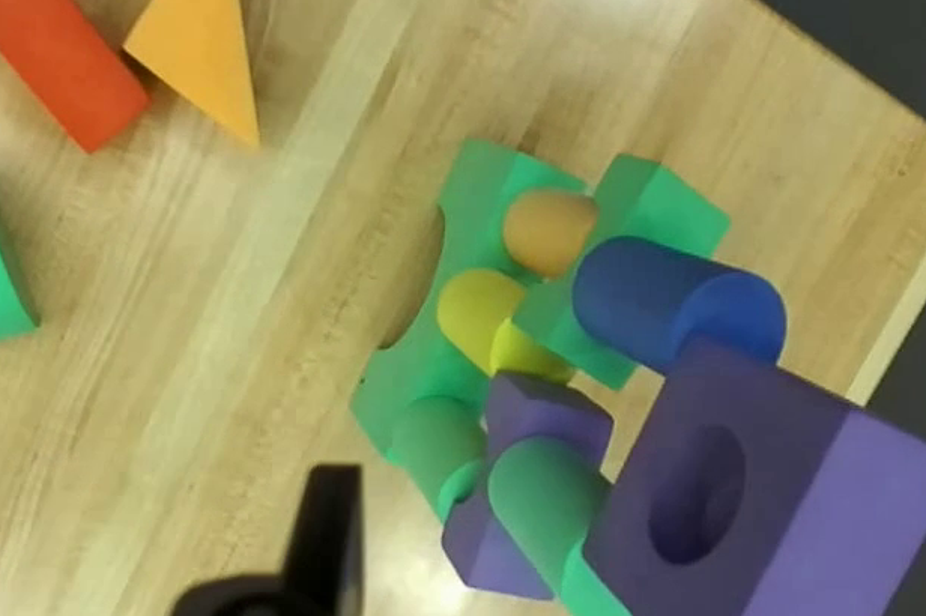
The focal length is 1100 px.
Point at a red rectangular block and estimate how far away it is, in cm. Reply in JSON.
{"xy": [20, 6], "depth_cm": 44.1}
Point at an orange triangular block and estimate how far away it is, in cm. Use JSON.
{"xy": [187, 36], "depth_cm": 46.4}
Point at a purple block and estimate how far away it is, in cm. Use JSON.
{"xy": [774, 502], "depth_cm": 26.3}
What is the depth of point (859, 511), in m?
0.260
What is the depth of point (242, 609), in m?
0.113
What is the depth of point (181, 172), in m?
0.515
